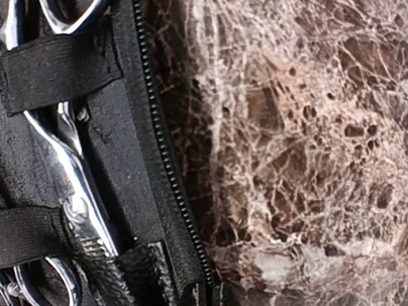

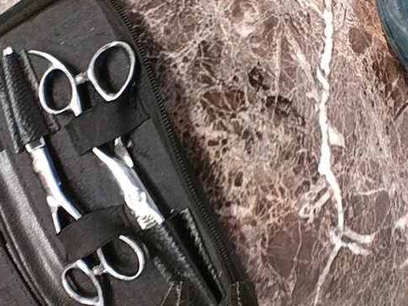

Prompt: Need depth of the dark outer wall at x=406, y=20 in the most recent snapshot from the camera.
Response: Approximately 3.8 inches

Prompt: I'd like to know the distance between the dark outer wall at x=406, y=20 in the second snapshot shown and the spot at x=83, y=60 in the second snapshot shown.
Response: Approximately 6.2 inches

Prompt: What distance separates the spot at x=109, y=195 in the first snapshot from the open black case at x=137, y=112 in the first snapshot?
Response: Approximately 1.0 inches

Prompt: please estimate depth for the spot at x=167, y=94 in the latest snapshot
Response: Approximately 5.7 inches

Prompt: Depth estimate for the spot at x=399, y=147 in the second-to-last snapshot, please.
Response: Approximately 3.5 inches

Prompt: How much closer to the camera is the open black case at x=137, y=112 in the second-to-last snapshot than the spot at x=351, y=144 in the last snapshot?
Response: 2.3 inches

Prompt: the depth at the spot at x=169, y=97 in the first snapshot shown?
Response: Approximately 3.8 inches

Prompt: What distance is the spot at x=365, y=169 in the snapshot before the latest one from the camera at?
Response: Approximately 3.6 inches

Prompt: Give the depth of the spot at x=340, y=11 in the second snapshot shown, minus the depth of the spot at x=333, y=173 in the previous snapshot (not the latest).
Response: 1.9 inches

